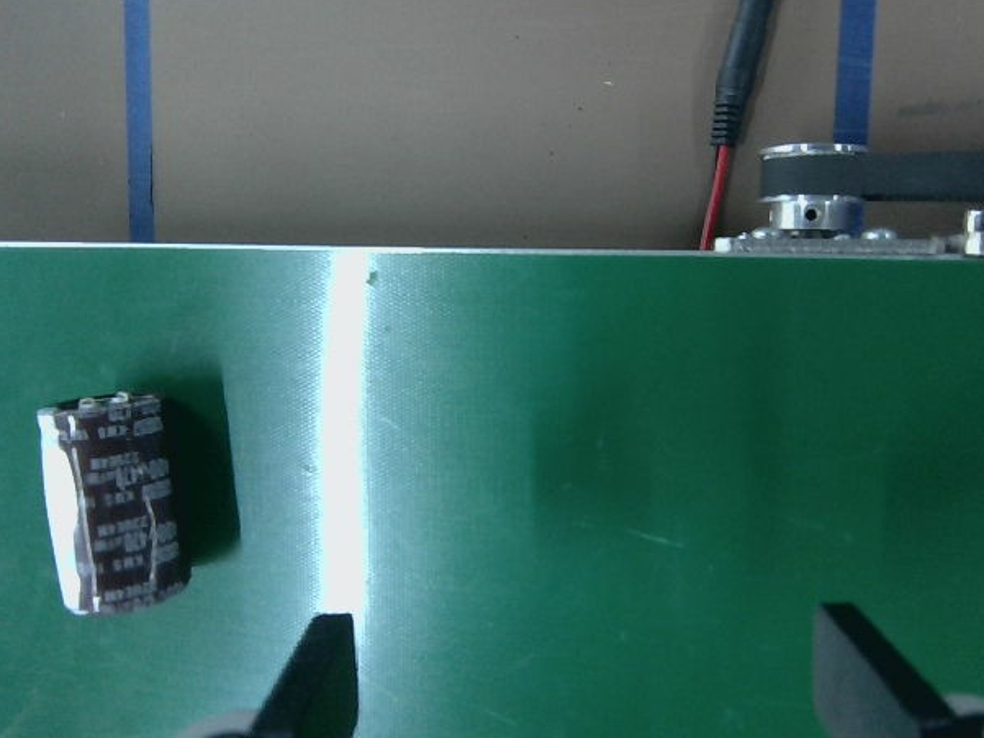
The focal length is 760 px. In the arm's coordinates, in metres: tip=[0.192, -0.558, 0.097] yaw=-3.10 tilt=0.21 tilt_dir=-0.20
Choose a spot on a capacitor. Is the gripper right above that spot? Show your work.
Capacitor: pixel (120, 558)
Going straight down, the gripper lands at: (595, 575)
Gap right in the picture ≈ -0.120 m
Gap up in the picture ≈ 0.005 m
Picture right, in the arm's axes = (cos(yaw), sin(yaw)) = (cos(-3.10), sin(-3.10)) = (-0.999, -0.042)
Picture up, in the arm's axes = (-sin(yaw), cos(yaw)) = (0.042, -0.999)
Move = gap right × picture right + gap up × picture up = -0.120 × (-0.999, -0.042) + 0.005 × (0.042, -0.999) = (0.120, 0.000) m
Target = tip + move = (0.192, -0.558) + (0.120, 0.000) = (0.312, -0.558) m
Length of the move = √(0.120² + 0.000²) = 0.120 m
Lined up (within 0.02 m)? 0.120 ≥ 0.02, so no
